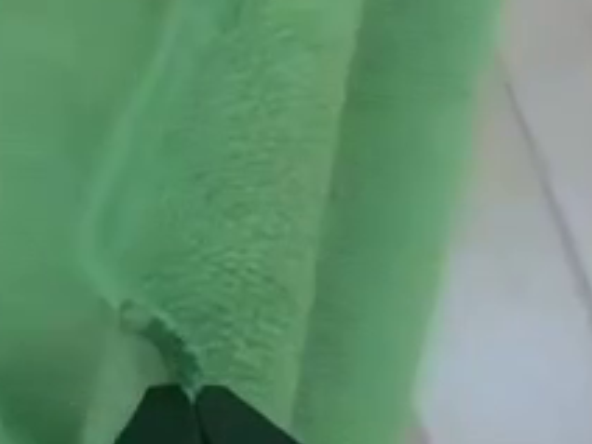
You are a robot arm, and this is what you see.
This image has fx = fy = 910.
How far from the camera would you say the spot at <585, 34> is? Use inches. No need to be exact. Format: JSON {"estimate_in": 9}
How far would I have to move to get from the spot at <529, 291> to the spot at <135, 420> in a straight line? Use inches. No need to be exact. Format: JSON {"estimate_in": 5}
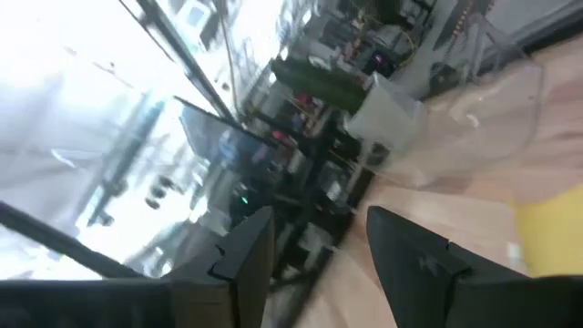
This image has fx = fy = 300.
How far from the camera would you say the spot at <136, 57> is? Use inches. No need to be exact. Format: JSON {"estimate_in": 124}
How far would I have to move to get from the spot at <376, 86> to the spot at <317, 81> in a straight line? Use inches. No need to be exact. Format: JSON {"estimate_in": 5}
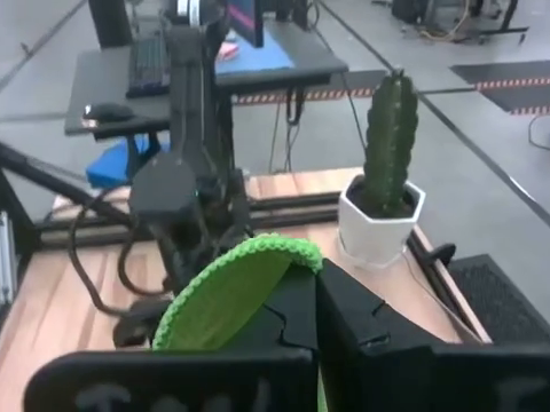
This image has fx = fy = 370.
How far from the camera would you say the spot at <476, 137> is? Use inches. No need to be exact. Format: JSON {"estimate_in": 112}
How far would I have to move to get from the spot at <423, 57> to the spot at <385, 47> in a straight line? Use inches. No need to be exact. Format: JSON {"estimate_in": 19}
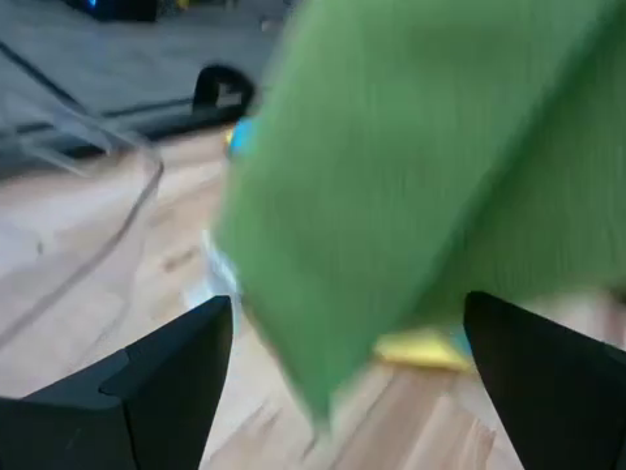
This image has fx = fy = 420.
How far from the camera would you say the spot at <270, 31> is? Use inches. No need to be exact. Format: JSON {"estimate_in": 153}
How far would I have to move to get from the spot at <58, 68> to the spot at <434, 426> in a straight line? Use inches. No need to be exact. Format: JSON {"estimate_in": 101}
